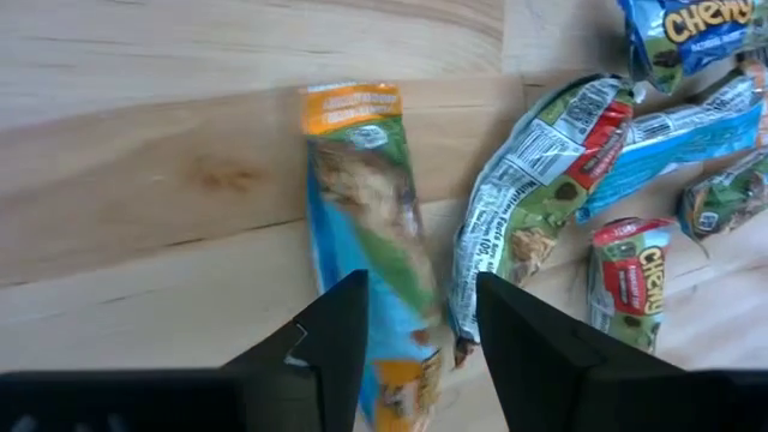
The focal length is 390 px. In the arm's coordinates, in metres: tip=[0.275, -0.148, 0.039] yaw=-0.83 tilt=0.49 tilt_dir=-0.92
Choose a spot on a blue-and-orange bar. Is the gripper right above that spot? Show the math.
Blue-and-orange bar: at (360, 205)
Where the gripper would land: (404, 271)
Offset right in the image: about -0.010 m
Offset up in the image: about 0.020 m
Image right, in the arm's axes = (cos(yaw), sin(yaw)) = (cos(-0.83), sin(-0.83)) = (0.675, -0.738)
Image up, in the arm's axes = (-sin(yaw), cos(yaw)) = (0.738, 0.675)
Move = offset right * image right + offset up * image up = -0.010 * (0.675, -0.738) + 0.020 * (0.738, 0.675) = (0.008, 0.021) m
Goal = tip + move = (0.275, -0.148) + (0.008, 0.021) = (0.283, -0.127) m
Length of the move = sqrt(0.008^2 + 0.021^2) = 0.022 m
Lined up (within 0.02 m)? 0.022 >= 0.02, so no
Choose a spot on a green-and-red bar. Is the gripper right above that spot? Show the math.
Green-and-red bar: at (528, 205)
Where the gripper would land: (404, 271)
Offset right in the image: about 0.058 m
Offset up in the image: about 0.008 m
Image right, in the arm's axes = (cos(yaw), sin(yaw)) = (cos(-0.83), sin(-0.83)) = (0.675, -0.738)
Image up, in the arm's axes = (-sin(yaw), cos(yaw)) = (0.738, 0.675)
Move = offset right * image right + offset up * image up = 0.058 * (0.675, -0.738) + 0.008 * (0.738, 0.675) = (0.045, -0.037) m
Goal = tip + move = (0.275, -0.148) + (0.045, -0.037) = (0.320, -0.185) m
Length of the move = sqrt(0.045^2 + (-0.037)^2) = 0.058 m
Lined up (within 0.02 m)? 0.058 >= 0.02, so no
